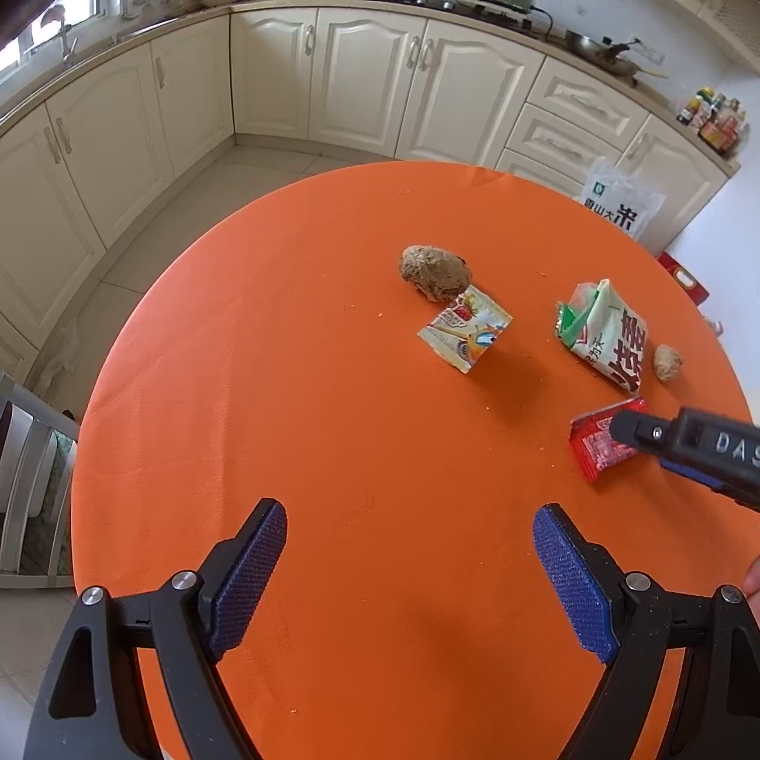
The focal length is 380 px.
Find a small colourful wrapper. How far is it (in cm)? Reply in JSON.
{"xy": [466, 337], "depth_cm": 22.0}
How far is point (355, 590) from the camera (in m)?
0.181
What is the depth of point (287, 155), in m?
1.613
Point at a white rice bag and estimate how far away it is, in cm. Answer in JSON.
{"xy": [621, 202], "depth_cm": 119.8}
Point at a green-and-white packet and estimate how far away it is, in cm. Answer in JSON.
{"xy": [606, 337], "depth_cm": 25.8}
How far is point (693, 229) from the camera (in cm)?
113.9
